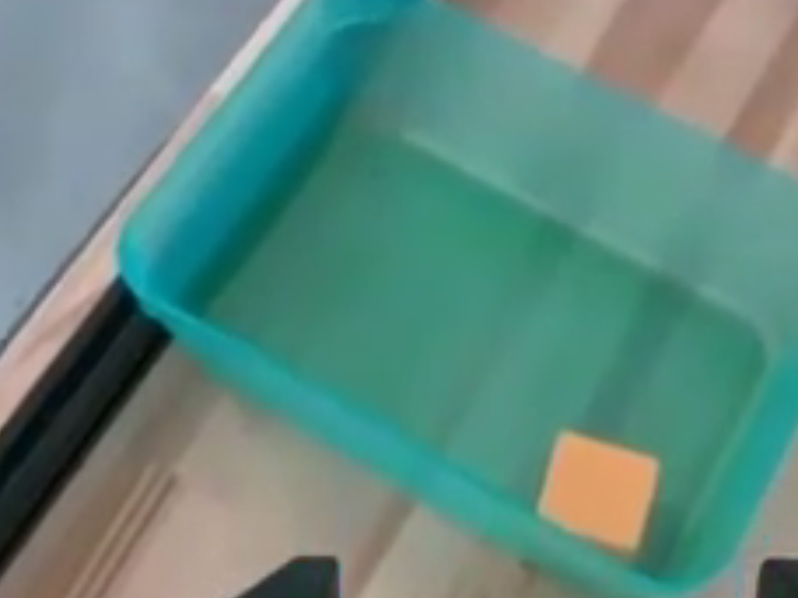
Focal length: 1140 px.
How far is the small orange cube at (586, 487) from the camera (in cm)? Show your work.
True span: about 3.0 cm
Edges: (548, 476), (648, 507)
Span in pixels = sqrt((648 - 548)^2 + (507 - 476)^2) = 105 px
Distance from the camera = focal length * true span / span in pixels = 1140 * 3.0 / 105 = 32.6 cm
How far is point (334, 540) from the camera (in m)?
0.347
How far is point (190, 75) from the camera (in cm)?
152.8
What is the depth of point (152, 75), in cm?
153.0
